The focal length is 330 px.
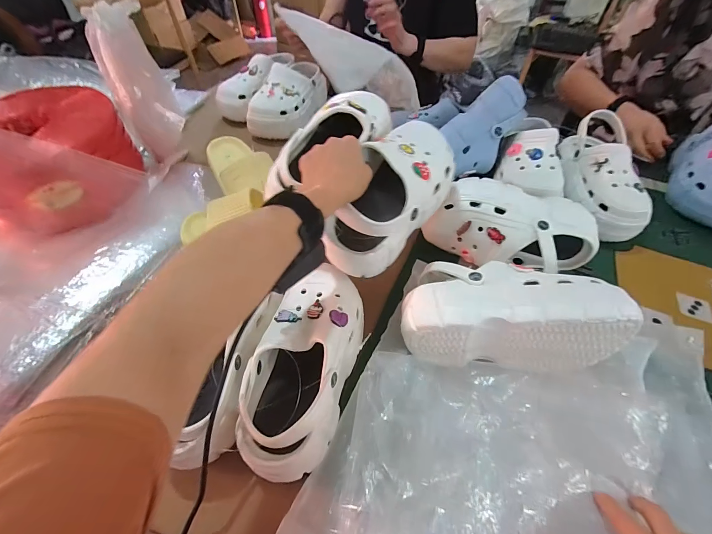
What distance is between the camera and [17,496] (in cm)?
11.5

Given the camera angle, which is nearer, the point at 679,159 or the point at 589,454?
the point at 589,454

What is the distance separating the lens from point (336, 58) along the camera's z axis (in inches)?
26.15

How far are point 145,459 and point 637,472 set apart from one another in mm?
459

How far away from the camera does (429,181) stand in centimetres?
40.8

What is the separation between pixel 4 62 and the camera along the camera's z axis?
2.236 ft

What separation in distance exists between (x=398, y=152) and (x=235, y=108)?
0.608 metres

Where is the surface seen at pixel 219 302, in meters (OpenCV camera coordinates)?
(-0.086, 0.023, 0.207)

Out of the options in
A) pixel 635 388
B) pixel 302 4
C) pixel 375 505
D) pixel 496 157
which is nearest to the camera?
pixel 375 505

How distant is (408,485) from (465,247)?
33.7 centimetres

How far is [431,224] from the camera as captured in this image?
53.2 cm

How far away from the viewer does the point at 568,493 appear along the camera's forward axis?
1.080 ft

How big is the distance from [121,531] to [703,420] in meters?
0.548

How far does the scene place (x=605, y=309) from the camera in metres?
0.339

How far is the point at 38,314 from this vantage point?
1.345 feet

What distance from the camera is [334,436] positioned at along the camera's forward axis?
36.0 centimetres

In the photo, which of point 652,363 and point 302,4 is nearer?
point 652,363

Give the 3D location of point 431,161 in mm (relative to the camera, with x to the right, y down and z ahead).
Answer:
(98, -136, 424)

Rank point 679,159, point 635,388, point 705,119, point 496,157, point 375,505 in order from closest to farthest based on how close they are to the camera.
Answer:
point 375,505
point 635,388
point 496,157
point 679,159
point 705,119

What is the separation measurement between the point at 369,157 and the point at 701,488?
50.9cm

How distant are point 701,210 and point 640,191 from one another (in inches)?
7.82

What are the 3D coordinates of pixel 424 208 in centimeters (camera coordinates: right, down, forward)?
(8.7, -7.4, 41.4)
